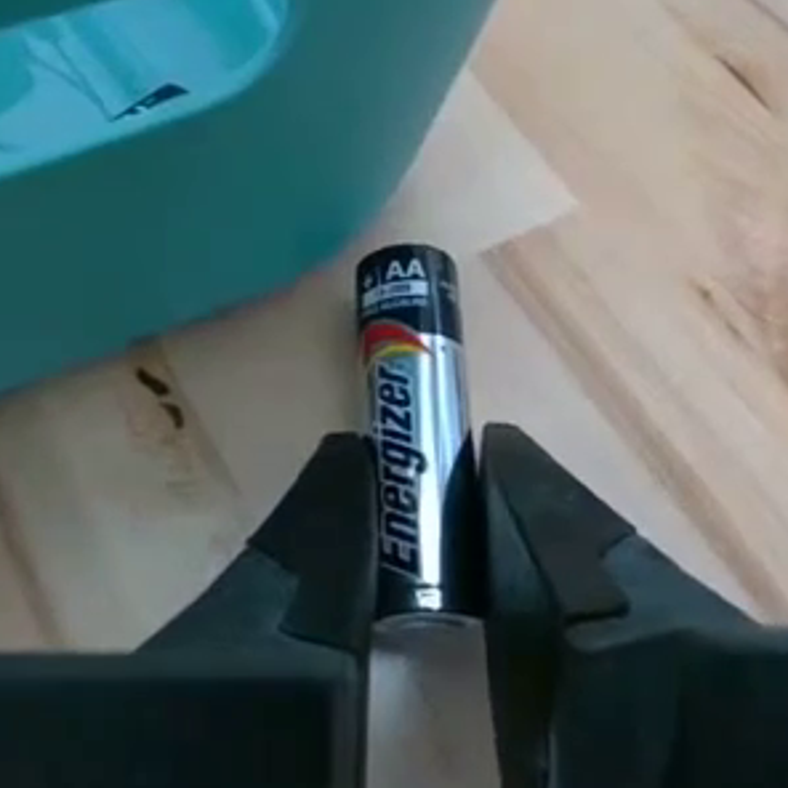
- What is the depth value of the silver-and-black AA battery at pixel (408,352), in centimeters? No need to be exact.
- 11 centimeters.
